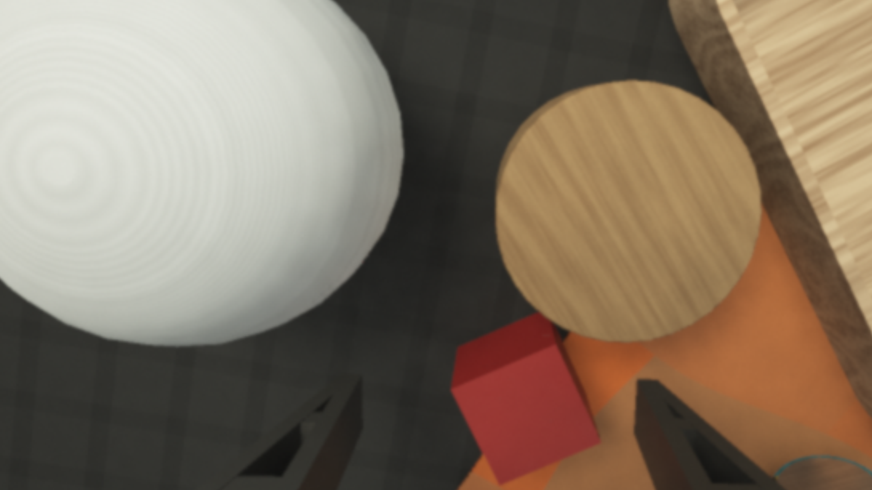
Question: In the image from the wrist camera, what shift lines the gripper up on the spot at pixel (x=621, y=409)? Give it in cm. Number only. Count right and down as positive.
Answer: 3.2, 1.5

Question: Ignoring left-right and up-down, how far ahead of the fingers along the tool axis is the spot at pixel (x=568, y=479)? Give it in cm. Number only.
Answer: 2.3

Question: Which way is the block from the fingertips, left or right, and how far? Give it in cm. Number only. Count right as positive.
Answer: 0.6

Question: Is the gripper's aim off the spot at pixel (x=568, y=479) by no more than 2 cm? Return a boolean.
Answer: false

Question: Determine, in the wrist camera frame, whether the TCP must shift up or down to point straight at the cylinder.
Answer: up

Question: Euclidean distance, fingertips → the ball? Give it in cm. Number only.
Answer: 8.4

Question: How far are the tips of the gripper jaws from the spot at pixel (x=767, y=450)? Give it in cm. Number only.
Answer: 8.0

